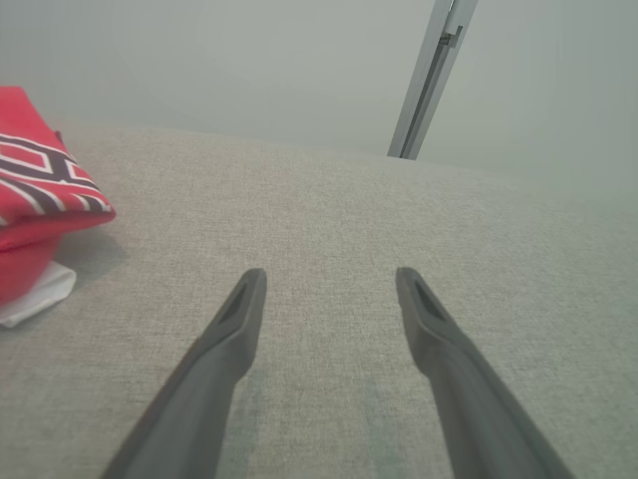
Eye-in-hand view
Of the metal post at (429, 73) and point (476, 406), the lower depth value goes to point (476, 406).
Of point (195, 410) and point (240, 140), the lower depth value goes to point (195, 410).
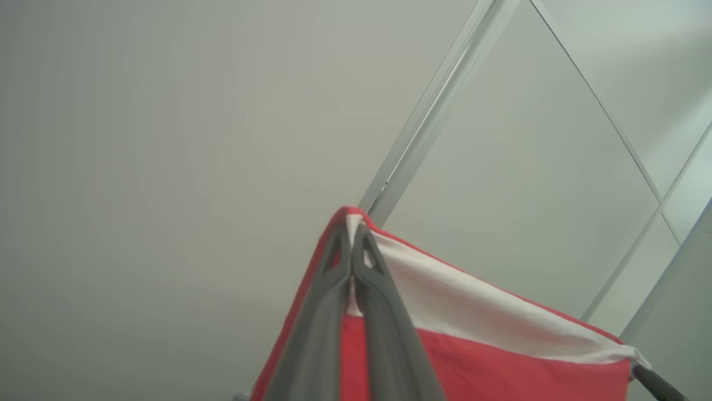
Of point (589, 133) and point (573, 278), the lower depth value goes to point (589, 133).
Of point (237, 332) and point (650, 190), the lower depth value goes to point (237, 332).
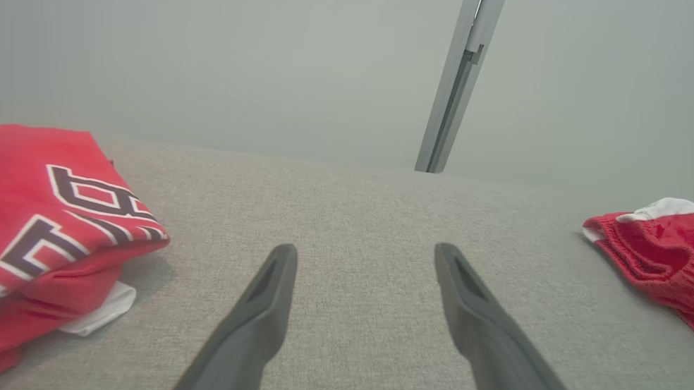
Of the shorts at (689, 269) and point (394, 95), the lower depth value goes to the shorts at (689, 269).
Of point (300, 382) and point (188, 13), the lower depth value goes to point (300, 382).
